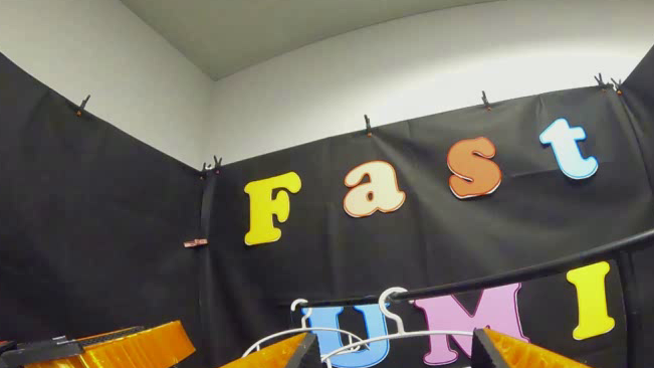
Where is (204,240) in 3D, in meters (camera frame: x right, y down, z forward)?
(-0.523, 0.263, 1.263)

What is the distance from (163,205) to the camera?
1.166 metres

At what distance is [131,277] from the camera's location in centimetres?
92.4

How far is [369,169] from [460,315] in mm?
679

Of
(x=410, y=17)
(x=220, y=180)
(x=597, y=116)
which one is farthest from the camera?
(x=410, y=17)

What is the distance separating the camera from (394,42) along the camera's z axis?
1.884m

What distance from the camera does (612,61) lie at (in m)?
1.206

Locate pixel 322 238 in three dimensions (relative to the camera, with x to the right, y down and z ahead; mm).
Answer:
(-18, 224, 1152)

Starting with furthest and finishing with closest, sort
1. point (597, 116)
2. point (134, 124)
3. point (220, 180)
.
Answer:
1. point (134, 124)
2. point (220, 180)
3. point (597, 116)

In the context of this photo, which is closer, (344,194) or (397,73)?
(344,194)

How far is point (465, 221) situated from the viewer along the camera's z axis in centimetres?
98.5

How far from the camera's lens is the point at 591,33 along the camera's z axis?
133.8cm

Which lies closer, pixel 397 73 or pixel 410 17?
pixel 397 73

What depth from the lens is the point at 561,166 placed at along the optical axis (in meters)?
0.907

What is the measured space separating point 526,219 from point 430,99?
94.0 cm

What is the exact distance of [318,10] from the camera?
193.1 cm

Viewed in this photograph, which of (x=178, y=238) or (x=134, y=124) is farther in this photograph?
(x=134, y=124)

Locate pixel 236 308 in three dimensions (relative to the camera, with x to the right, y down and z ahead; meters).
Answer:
(-0.379, 0.547, 1.155)

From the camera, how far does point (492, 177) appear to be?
100.4 cm

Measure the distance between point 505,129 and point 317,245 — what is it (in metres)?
0.864

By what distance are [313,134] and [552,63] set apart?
145.5 centimetres

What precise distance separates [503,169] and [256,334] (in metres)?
1.153

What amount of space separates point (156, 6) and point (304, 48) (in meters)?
1.227
